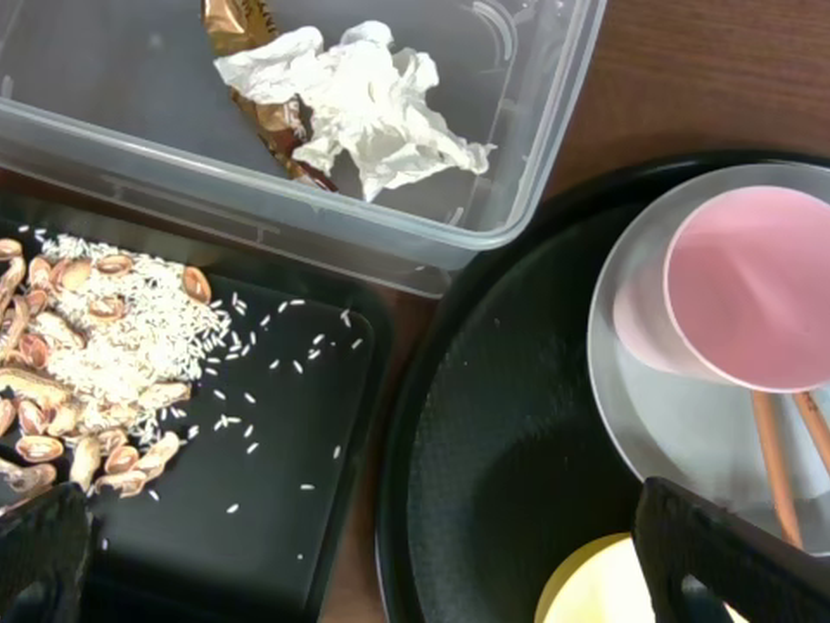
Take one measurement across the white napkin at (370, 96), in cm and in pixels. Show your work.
True span ≈ 8.0 cm
Edges: (301, 160), (418, 53)
Span in the image = √((418 − 301)² + (160 − 53)²) = 159 px
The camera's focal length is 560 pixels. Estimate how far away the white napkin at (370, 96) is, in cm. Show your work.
Distance = focal length × true span ÷ span in the image = 560 × 8.0 ÷ 159 = 28.2 cm
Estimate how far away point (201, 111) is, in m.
0.32
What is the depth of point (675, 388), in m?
0.29
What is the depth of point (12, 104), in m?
0.21
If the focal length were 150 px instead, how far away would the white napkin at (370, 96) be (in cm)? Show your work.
Distance = focal length × true span ÷ span in the image = 150 × 8.0 ÷ 159 = 7.5 cm
